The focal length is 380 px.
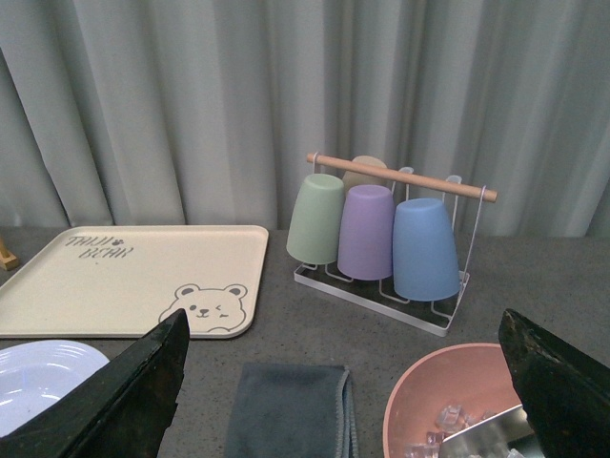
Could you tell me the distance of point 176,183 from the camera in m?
0.689

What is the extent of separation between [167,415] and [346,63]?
24.47 inches

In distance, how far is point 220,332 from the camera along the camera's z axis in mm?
480

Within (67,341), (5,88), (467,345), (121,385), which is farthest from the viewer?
(5,88)

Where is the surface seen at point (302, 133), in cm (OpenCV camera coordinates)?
(-0.5, -17.0, 64.3)

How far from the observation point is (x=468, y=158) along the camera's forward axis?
0.665 metres

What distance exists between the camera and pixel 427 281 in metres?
0.432

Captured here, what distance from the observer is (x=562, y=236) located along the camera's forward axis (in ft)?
2.283

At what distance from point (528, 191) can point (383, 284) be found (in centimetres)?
34.6

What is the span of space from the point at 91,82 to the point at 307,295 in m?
0.474

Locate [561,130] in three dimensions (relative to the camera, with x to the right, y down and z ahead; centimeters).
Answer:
(43.1, -17.4, 63.1)

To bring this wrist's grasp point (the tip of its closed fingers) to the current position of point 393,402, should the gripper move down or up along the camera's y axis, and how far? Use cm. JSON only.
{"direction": "down", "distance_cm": 10.5}

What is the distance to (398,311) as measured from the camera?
19.75 inches

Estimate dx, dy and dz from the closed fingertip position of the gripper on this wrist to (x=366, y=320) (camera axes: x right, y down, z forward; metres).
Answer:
(0.073, 0.092, 0.402)

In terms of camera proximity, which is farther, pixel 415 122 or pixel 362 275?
pixel 415 122

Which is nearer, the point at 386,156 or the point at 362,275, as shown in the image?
the point at 362,275

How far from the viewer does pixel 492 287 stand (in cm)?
56.0

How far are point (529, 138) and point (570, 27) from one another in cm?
16.1

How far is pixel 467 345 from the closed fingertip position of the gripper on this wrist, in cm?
27.7

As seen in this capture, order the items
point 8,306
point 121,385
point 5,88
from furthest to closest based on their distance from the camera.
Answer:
point 5,88
point 8,306
point 121,385

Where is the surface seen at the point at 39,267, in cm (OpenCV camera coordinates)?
(-43.7, 5.6, 61.8)

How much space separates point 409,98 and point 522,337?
615 millimetres

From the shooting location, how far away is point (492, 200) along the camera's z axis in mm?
425

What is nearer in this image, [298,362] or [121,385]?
[121,385]

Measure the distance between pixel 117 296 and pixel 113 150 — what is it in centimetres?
24.9

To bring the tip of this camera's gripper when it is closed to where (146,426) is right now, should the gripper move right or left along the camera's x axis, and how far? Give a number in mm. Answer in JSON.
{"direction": "left", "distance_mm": 41}

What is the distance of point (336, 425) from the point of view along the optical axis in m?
0.360
